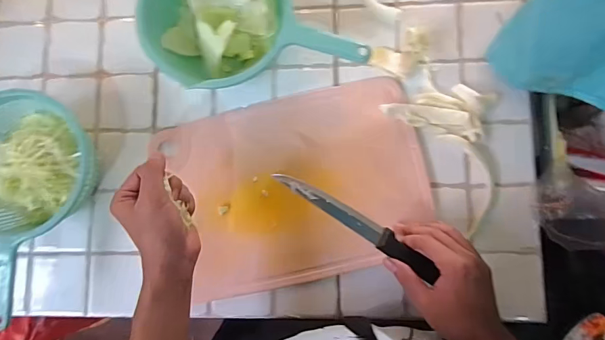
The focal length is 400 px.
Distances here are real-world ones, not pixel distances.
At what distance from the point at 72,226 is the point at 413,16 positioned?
0.537m

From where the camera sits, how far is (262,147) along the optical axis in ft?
1.764

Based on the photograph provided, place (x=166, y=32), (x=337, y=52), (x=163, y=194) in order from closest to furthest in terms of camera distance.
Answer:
(x=163, y=194) → (x=337, y=52) → (x=166, y=32)

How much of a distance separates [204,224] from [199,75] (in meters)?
0.203

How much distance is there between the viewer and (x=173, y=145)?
0.542 metres

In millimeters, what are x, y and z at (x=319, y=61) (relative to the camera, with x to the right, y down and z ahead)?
(23, -147, 546)

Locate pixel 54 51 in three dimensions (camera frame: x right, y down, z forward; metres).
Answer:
(-0.362, -0.173, 0.588)

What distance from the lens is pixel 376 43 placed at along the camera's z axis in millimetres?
543

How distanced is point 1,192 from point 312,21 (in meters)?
0.449

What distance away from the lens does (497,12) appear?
1.732 ft

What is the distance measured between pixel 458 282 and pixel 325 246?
0.548 feet

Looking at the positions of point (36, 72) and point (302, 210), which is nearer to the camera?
point (302, 210)

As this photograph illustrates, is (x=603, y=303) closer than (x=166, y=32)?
No

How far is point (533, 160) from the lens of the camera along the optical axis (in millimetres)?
513

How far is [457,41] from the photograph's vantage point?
0.536m

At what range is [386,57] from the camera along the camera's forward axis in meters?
0.526

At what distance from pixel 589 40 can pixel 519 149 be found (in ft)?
0.555

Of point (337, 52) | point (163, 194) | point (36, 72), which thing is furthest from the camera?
point (36, 72)

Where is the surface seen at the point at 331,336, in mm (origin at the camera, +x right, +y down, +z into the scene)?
(31, 181, 437)

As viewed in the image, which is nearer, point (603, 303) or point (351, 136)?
point (351, 136)

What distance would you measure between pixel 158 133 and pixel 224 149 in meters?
0.102

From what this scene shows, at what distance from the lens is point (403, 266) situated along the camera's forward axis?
1.454 ft

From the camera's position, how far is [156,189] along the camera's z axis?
39.5cm
